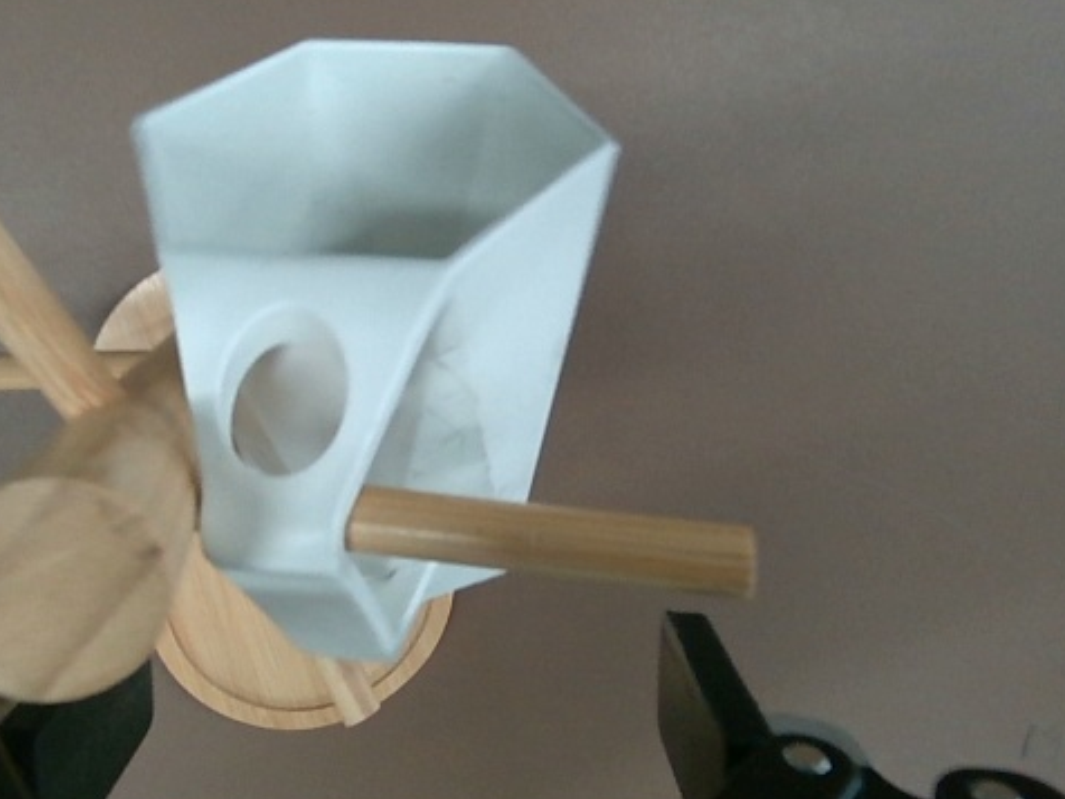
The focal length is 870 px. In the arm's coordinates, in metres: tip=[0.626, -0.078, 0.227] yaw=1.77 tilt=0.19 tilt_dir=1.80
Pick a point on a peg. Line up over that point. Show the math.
Peg: at (547, 538)
Spot straight below the gripper: (338, 434)
Gap right in the picture ≈ 0.014 m
Gap up in the picture ≈ 0.039 m, ignoring height (the point only appears below the landing spot because of the viewpoint)
Picture right, in the arm's axes = (cos(yaw), sin(yaw)) = (cos(1.77), sin(1.77)) = (-0.198, 0.980)
Picture up, in the arm's axes = (-sin(yaw), cos(yaw)) = (-0.980, -0.198)
Move = gap right × picture right + gap up × picture up = 0.014 × (-0.198, 0.980) + 0.039 × (-0.980, -0.198) = (-0.041, 0.006) m
New position = tip + move = (0.626, -0.078) + (-0.041, 0.006) = (0.585, -0.072) m
Distance to move = √((-0.041)² + 0.006²) = 0.041 m
Lined up already (within 0.02 m)? 0.041 ≥ 0.02, so no
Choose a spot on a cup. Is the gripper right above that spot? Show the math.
Cup: at (383, 215)
Spot straight below the gripper: (338, 434)
Gap right in the picture ≈ 0.001 m
Gap up in the picture ≈ 0.086 m
Picture right, in the arm's axes = (cos(yaw), sin(yaw)) = (cos(1.77), sin(1.77)) = (-0.198, 0.980)
Picture up, in the arm's axes = (-sin(yaw), cos(yaw)) = (-0.980, -0.198)
Move = gap right × picture right + gap up × picture up = 0.001 × (-0.198, 0.980) + 0.086 × (-0.980, -0.198) = (-0.084, -0.016) m
New position = tip + move = (0.626, -0.078) + (-0.084, -0.016) = (0.542, -0.094) m
Distance to move = √((-0.084)² + (-0.016)²) = 0.086 m
Lined up (within 0.02 m)? 0.086 ≥ 0.02, so no
